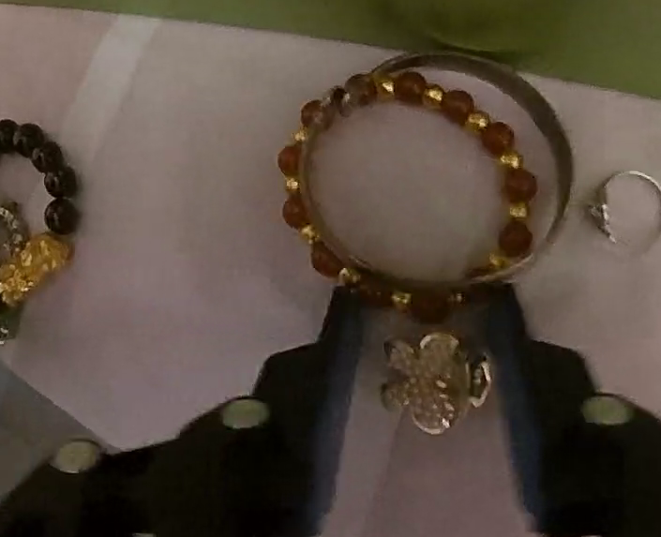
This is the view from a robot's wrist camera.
Depth estimate for the point at (514,324), please.
Options: 101.0 centimeters | 22.1 centimeters | 47.2 centimeters | 10.3 centimeters

10.3 centimeters

Compare the point at (138,66) with the point at (377,414): which one is closer to the camera?
Options: the point at (377,414) | the point at (138,66)

the point at (377,414)

Work out how far the point at (376,18) is from the camera's viewpoint.
Options: 12.2 centimeters | 4.1 centimeters | 21.0 centimeters | 7.1 centimeters

12.2 centimeters

Need depth of the point at (38,75) from the camera.
Options: 15.4 centimeters | 8.1 centimeters

15.4 centimeters

How far is the point at (608,272) from me, looking through this camera?
Options: 12.1 centimeters | 6.1 centimeters

12.1 centimeters

If you stretched a string from the point at (514,324) straight to the point at (38,75), how long would it be?
Options: 8.3 centimeters | 14.9 centimeters

14.9 centimeters

How far away does the point at (197,490) sit from the point where this was shot?
Options: 7.3 centimeters | 3.7 centimeters | 1.9 centimeters

7.3 centimeters

